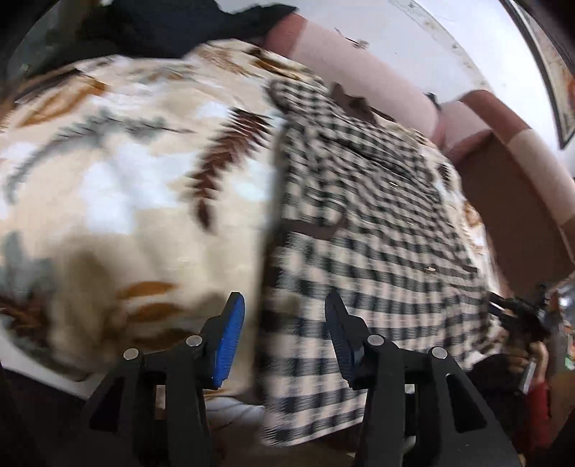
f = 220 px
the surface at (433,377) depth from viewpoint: 5.1cm.
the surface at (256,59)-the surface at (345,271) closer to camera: The surface at (345,271).
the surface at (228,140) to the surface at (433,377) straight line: 25.3cm.
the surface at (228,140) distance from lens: 21.8cm.
